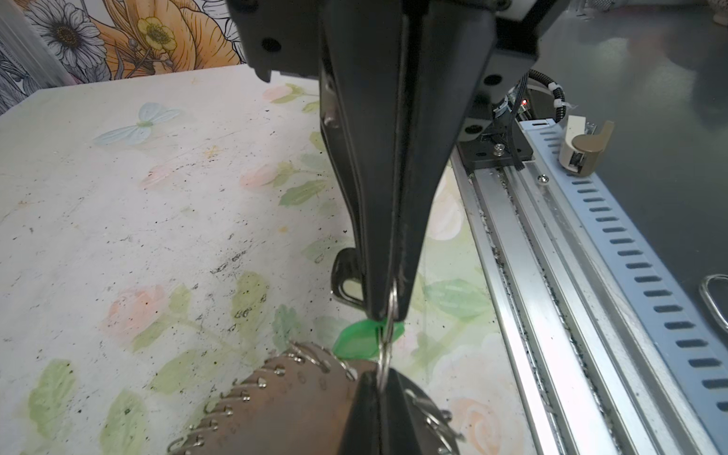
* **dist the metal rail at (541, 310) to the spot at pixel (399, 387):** 7 in
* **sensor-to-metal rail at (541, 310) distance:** 9 in
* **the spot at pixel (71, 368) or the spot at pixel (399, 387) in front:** The spot at pixel (399, 387)
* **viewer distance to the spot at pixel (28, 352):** 10 in
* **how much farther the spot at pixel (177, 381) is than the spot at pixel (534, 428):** 2 in
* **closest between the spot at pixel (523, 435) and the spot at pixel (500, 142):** The spot at pixel (523, 435)
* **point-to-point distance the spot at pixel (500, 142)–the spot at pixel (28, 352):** 17 in
